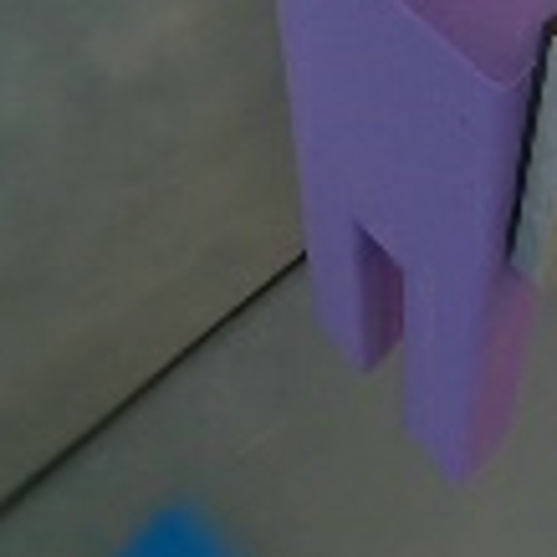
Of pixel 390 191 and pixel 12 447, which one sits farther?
pixel 12 447

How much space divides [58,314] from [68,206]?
0.047m

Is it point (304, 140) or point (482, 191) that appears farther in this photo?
point (304, 140)

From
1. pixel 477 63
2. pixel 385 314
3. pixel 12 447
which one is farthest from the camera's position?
pixel 12 447

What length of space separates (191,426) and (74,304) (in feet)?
0.287

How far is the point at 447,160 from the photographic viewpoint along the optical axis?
123mm

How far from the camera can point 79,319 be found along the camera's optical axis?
48.7 centimetres

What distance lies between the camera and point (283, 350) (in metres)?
0.524

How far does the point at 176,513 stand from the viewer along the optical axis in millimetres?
403

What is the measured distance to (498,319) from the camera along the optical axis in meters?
0.145

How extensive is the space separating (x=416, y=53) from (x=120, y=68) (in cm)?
40.8

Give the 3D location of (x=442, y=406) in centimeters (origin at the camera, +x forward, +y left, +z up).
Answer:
(16.8, -3.5, -2.0)

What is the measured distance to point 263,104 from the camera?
0.549m

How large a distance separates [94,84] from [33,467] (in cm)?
17.1

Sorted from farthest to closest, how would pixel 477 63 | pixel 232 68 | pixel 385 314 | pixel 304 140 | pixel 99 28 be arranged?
pixel 232 68, pixel 99 28, pixel 385 314, pixel 304 140, pixel 477 63

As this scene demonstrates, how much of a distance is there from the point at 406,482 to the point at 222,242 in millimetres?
168

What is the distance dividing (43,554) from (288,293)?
0.197m

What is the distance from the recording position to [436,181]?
0.420 ft

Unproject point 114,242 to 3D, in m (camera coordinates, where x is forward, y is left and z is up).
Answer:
(0.498, 0.097, 0.016)

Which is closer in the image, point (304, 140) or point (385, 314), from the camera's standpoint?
point (304, 140)

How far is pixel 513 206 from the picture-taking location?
12.4 centimetres

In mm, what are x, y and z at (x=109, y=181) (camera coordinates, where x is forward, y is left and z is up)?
(498, 100, 44)

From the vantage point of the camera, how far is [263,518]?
456mm
